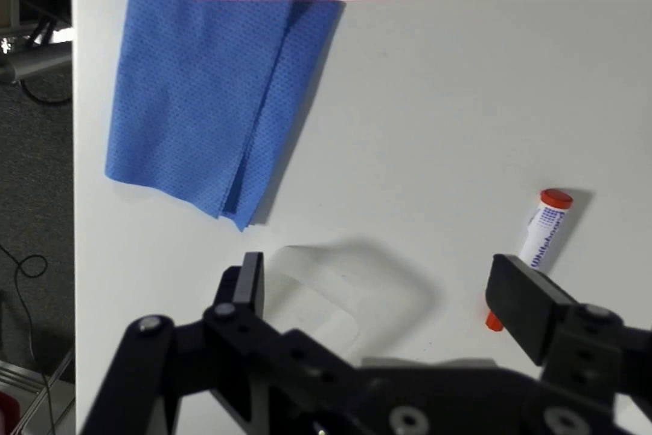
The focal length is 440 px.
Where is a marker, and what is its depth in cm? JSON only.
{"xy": [555, 204], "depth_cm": 32.1}
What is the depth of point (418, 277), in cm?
39.2
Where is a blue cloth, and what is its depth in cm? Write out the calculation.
Location: (219, 58)
Opposite edges: (121, 49), (293, 118)
Size in the image = √((293 − 121)² + (118 − 49)²) = 185 px
True size ≈ 13.1 cm
Depth = focal length × true size ÷ size in the image = 440 × 13.1 ÷ 185 = 31.2 cm
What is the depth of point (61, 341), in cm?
186.9
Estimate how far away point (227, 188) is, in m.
0.362
